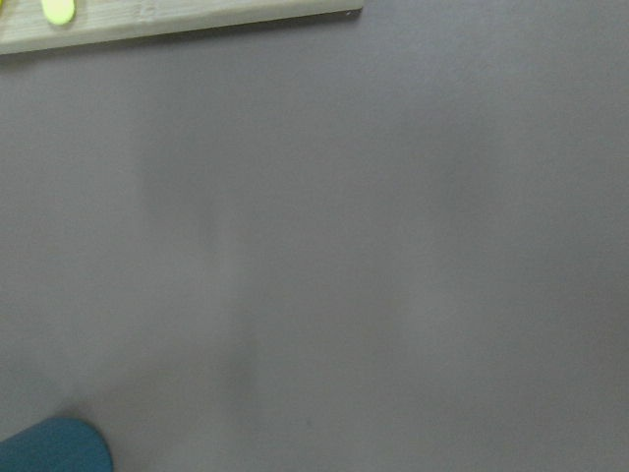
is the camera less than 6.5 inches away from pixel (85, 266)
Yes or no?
no

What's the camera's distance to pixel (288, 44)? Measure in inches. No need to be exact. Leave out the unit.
12

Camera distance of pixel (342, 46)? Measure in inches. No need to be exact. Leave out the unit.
12

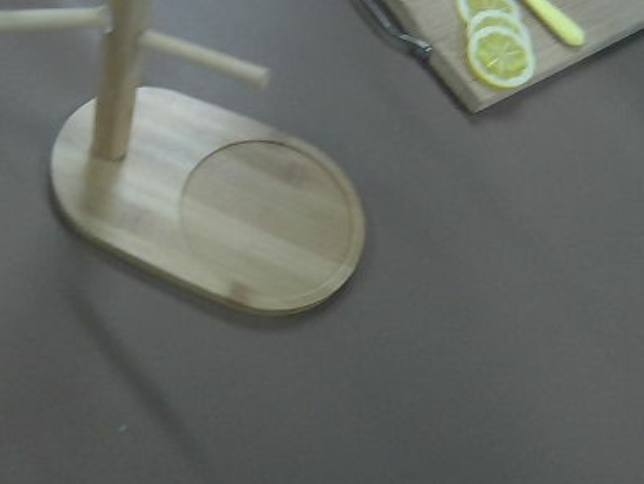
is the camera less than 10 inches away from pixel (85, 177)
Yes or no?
no

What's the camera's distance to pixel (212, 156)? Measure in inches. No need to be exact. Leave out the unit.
21

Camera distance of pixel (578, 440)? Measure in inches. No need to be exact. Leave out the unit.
20

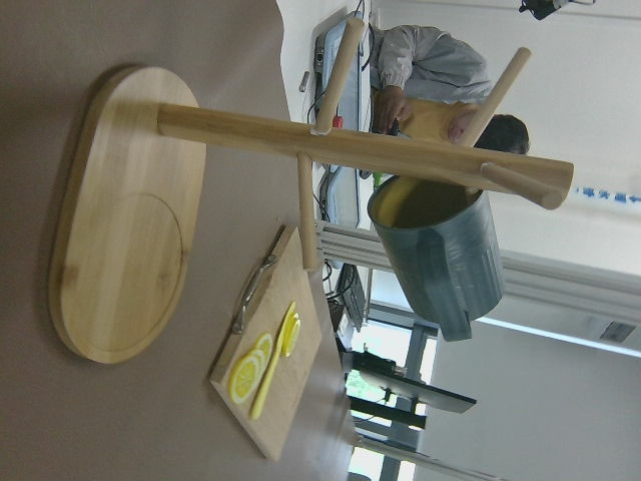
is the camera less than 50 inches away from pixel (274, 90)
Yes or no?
yes

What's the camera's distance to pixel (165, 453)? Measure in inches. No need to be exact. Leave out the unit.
18

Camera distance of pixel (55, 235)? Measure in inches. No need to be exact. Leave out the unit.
11

